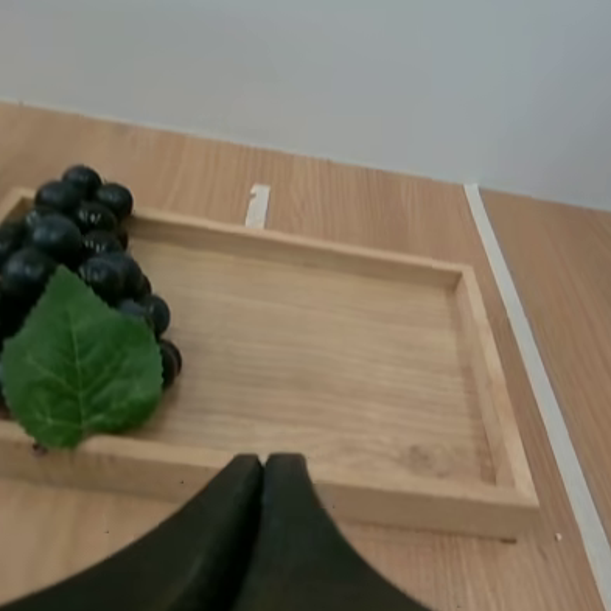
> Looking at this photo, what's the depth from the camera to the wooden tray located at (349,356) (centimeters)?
29.8 cm from the camera.
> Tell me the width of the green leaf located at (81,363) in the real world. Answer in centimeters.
Something like 5.4 cm.
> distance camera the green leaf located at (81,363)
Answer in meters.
Somewhere near 0.211 m.
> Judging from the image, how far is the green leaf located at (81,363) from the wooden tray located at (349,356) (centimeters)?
I get 12.9 cm.
